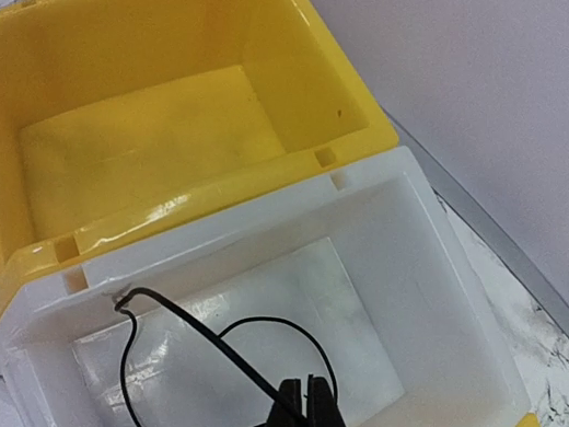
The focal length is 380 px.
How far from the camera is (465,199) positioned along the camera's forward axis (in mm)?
245

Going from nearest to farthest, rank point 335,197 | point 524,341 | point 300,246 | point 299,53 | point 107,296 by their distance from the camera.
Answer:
1. point 107,296
2. point 335,197
3. point 299,53
4. point 300,246
5. point 524,341

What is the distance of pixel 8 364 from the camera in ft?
0.356

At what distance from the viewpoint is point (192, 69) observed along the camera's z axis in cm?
20.8

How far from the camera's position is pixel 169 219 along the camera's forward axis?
0.108 metres

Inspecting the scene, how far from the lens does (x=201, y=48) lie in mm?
195

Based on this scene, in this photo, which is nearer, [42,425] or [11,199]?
[42,425]

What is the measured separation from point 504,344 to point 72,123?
0.234m

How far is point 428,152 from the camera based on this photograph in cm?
25.5

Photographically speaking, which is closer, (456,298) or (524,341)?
(456,298)

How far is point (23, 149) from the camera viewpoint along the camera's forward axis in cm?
17.3

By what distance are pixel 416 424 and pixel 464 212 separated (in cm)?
15.0

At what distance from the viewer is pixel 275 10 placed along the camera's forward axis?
16.4cm

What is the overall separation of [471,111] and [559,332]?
0.597 feet

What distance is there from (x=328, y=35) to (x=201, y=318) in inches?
5.50

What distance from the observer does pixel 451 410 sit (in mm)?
134

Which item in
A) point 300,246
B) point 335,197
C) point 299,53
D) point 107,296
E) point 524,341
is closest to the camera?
point 107,296

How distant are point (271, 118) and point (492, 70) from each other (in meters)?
0.133

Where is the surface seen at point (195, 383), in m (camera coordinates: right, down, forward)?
(-0.042, 0.079, 0.160)

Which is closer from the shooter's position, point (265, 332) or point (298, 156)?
point (298, 156)

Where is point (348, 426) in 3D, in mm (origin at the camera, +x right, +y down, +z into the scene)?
(31, 108, 169)

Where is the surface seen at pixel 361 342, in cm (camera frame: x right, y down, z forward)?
(4.0, 6.7, 18.7)

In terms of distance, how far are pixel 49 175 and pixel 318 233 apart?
14.4 cm
